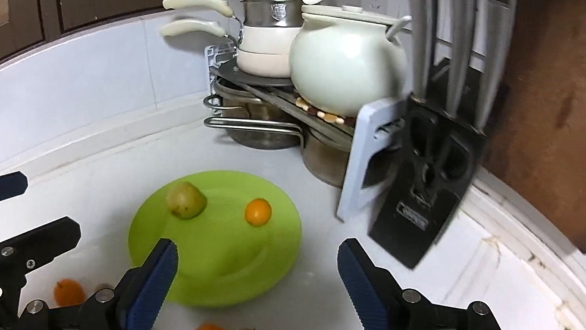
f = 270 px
The real-world width of the small orange at <258, 211> is close to 3.5 cm.
To fit around the yellow-green fruit at <186, 201>, the fingers should spread 5.0 cm.
From where the picture was taken, the green plate at <220, 260> is about 29.7 cm away.
The distance between the lens and the yellow-green fruit at <186, 201> is 32.7 cm.
